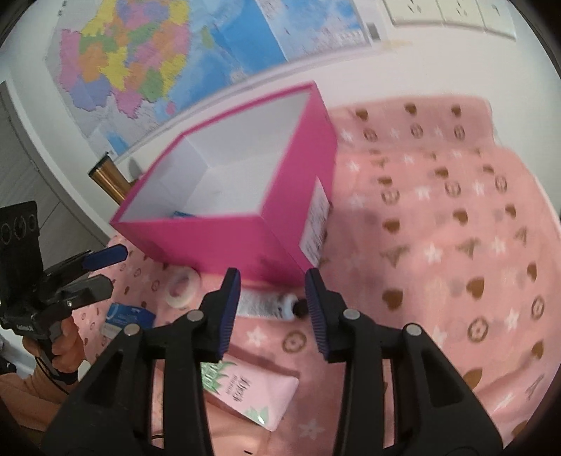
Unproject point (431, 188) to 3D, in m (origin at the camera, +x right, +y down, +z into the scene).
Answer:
(0.179, -0.035, 0.191)

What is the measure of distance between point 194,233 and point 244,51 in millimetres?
300

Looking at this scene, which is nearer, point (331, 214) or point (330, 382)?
point (330, 382)

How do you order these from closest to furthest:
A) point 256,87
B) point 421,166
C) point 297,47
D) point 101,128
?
point 421,166 < point 297,47 < point 256,87 < point 101,128

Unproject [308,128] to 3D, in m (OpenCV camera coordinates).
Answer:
(0.035, -0.089, 0.194)

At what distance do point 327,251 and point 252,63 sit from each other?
1.012 feet

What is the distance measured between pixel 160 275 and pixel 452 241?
1.242 feet

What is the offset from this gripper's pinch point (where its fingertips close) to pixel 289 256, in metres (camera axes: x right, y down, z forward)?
(0.011, -0.011, 0.023)

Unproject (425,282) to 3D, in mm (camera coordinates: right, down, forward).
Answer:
(127, 51, 140)

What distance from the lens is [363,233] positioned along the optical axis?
20.1cm

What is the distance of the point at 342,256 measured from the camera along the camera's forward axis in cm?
19.7

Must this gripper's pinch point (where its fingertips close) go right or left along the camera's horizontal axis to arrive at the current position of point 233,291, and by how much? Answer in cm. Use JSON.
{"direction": "left", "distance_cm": 2.0}

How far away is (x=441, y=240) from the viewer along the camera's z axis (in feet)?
0.50

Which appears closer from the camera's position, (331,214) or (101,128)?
(331,214)

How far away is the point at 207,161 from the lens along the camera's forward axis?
1.451 ft

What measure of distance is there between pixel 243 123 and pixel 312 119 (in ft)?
0.56

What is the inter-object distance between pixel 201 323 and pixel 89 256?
0.19 m

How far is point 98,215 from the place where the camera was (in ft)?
3.81

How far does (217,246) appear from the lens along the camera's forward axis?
173mm

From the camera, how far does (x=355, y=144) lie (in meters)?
0.30

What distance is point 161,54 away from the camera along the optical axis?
0.937ft

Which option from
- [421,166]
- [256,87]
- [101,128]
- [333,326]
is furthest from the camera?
[101,128]

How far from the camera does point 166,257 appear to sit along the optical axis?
27.6cm

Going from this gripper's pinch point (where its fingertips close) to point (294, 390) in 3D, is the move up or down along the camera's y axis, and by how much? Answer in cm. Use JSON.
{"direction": "down", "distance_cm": 9.5}

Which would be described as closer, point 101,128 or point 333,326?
point 333,326

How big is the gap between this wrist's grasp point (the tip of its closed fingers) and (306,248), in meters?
0.06

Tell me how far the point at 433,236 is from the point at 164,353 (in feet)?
0.71
